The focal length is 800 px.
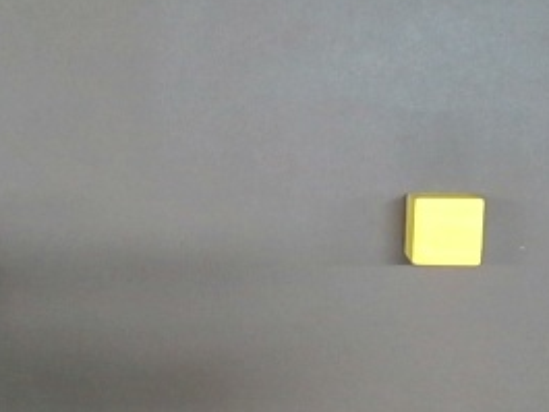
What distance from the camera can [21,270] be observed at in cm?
64.1

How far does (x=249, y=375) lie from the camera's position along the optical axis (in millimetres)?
639

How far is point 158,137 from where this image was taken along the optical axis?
628mm

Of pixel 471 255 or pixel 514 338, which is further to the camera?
pixel 514 338

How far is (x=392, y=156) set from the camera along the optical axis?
2.038ft

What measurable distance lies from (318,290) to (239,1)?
0.227 meters

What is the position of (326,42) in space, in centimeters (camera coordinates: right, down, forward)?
(3.9, -12.0, 61.7)

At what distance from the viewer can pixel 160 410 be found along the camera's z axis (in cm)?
64.5

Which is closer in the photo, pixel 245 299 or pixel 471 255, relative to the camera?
pixel 471 255

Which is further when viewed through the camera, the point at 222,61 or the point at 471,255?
the point at 222,61

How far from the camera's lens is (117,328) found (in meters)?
0.642

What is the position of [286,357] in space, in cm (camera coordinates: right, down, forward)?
(1.0, 12.2, 63.7)

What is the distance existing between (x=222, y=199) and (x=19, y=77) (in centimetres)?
18.0

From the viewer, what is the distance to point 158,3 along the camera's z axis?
0.620 meters

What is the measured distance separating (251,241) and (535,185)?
22.2 cm

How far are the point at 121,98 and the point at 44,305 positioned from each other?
17.6 cm

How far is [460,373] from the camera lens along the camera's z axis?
63.2 cm

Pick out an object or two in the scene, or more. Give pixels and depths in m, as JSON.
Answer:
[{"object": "block", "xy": [444, 230], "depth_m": 0.578}]
